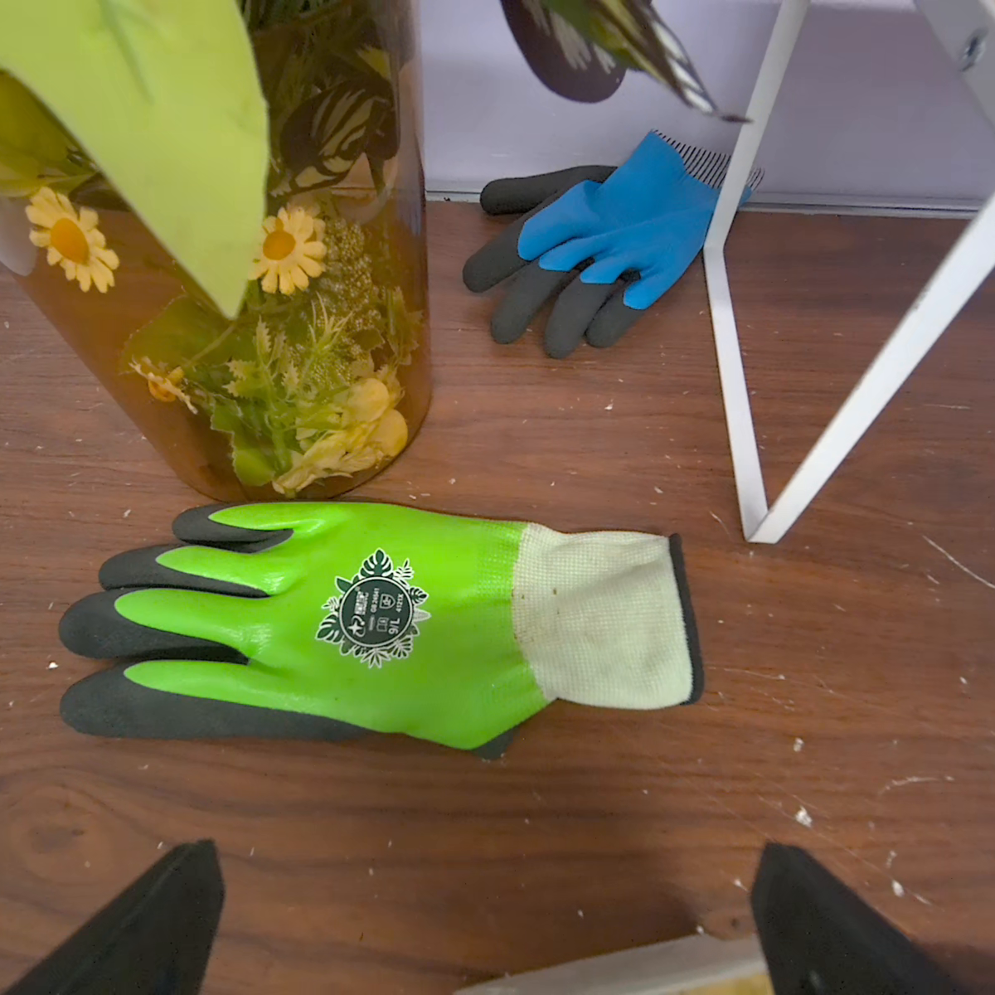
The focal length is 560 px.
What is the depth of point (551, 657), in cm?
20.3
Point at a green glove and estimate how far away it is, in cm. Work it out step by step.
Location: (337, 619)
Opposite edges: (67, 611), (696, 643)
Size in the image = sqrt((696 - 67)**2 + (643 - 611)**2) = 630 px
Physical size ~ 24.0 cm
Distance = focal length * physical size / size in the image = 560 * 24.0 / 630 = 21.3 cm
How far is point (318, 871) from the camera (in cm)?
19.1
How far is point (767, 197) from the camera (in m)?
0.377
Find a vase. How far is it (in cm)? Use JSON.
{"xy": [277, 402], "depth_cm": 21.0}
